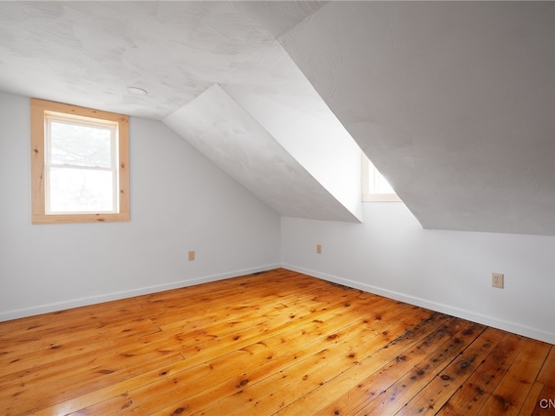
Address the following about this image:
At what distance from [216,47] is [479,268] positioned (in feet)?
8.72

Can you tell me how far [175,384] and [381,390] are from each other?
1155 mm

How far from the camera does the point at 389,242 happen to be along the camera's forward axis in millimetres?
3120

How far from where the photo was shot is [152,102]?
8.61ft

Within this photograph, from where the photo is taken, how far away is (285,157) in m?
2.73

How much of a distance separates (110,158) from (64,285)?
4.43ft

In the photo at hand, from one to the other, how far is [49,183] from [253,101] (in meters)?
2.12

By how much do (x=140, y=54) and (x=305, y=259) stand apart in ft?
10.4

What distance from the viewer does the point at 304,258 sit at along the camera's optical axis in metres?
4.14

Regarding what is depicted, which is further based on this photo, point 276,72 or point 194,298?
point 194,298

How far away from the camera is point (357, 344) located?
211 cm

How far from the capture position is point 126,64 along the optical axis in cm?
190

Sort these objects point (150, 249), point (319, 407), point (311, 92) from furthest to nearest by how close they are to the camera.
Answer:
point (150, 249), point (311, 92), point (319, 407)

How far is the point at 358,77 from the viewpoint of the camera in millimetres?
1582

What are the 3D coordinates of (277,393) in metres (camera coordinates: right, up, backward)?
(0.00, -1.00, -1.56)

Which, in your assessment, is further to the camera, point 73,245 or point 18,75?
point 73,245

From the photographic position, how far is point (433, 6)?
45.1 inches

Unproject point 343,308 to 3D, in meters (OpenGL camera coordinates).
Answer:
(0.64, -0.97, -2.82)

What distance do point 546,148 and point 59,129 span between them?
12.4 feet

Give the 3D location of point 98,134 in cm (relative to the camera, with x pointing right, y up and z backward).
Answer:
(-190, 78, -297)

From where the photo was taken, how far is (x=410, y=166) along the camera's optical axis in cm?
212

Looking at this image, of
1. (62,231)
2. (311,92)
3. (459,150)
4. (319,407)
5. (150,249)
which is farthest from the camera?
(150,249)

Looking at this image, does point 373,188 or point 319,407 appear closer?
point 319,407
